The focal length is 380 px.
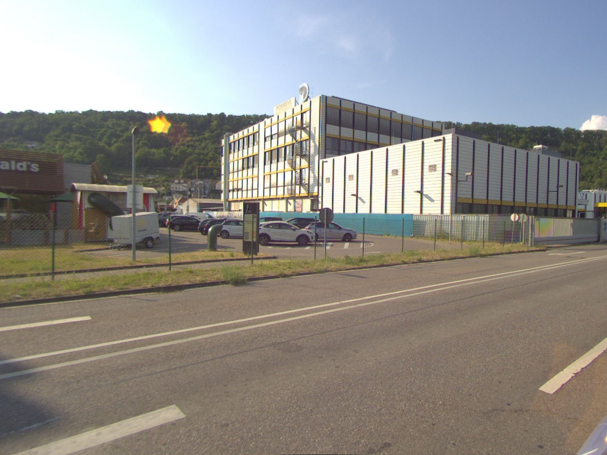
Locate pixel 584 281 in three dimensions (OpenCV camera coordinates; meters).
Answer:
(7.39, 1.36, 9.59)

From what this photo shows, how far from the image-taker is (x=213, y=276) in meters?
9.54

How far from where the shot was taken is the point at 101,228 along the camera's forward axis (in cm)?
2327

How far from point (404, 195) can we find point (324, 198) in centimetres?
1468

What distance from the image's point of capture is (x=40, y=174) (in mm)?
28137

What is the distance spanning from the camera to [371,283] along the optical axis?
30.0ft

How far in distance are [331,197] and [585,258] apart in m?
35.0

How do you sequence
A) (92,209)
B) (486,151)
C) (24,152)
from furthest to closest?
(486,151) → (24,152) → (92,209)

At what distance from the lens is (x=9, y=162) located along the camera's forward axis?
27609mm

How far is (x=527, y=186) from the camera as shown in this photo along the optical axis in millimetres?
40288

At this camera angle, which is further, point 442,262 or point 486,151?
point 486,151

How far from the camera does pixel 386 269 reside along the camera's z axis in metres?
11.8

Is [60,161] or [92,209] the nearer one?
[92,209]

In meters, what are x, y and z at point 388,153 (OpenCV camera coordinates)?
(9.30, -7.74, 40.43)

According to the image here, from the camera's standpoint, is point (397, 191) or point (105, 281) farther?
point (397, 191)

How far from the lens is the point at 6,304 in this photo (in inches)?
269

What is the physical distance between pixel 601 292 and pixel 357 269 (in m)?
6.26

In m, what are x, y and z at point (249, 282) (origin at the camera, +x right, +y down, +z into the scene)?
(-1.30, 1.29, 9.29)

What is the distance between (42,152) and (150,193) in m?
10.8

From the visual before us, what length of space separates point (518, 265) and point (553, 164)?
38.3 metres

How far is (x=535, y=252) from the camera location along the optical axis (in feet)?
63.3

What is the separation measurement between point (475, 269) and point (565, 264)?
453 cm

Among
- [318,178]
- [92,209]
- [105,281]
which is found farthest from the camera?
[318,178]
